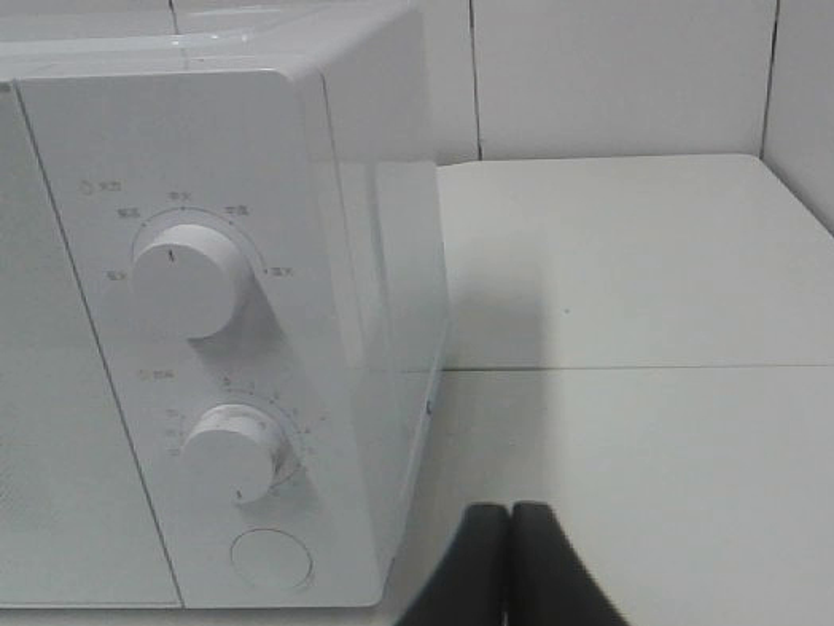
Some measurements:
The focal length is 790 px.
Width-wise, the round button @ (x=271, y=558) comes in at 0.035 meters.
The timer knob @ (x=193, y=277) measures 0.040 meters across.
